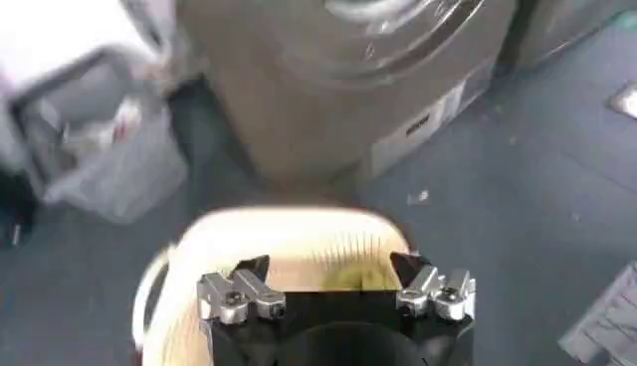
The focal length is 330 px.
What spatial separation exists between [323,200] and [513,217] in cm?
41.1

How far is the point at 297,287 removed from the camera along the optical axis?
0.656m

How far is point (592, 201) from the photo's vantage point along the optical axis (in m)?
0.703

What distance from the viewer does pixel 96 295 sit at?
71.2 cm

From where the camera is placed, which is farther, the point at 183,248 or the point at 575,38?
the point at 575,38

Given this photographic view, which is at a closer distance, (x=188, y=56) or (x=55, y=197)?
(x=55, y=197)

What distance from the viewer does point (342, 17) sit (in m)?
0.449

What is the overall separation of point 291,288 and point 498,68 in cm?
81.6

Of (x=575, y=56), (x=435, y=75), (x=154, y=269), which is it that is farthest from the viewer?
(x=575, y=56)

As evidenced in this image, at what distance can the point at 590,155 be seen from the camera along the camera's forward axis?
0.761 metres

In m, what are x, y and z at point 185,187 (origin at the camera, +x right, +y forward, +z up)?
(-0.341, 0.836, -0.001)

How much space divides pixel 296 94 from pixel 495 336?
553mm

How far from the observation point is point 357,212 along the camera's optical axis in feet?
1.671

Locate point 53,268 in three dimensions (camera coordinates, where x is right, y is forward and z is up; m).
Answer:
(-0.619, 0.757, -0.188)

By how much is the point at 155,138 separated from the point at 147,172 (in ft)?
0.305

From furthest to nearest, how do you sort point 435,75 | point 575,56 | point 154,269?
point 575,56
point 435,75
point 154,269

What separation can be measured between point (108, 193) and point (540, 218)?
0.918 metres

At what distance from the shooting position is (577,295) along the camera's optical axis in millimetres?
612

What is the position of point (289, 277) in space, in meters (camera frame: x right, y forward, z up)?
(-0.061, 0.666, -0.184)

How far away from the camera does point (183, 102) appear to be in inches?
39.03

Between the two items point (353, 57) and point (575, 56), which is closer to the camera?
point (353, 57)

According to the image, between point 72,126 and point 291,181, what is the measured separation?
0.649m

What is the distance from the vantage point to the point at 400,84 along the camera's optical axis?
24.38 inches
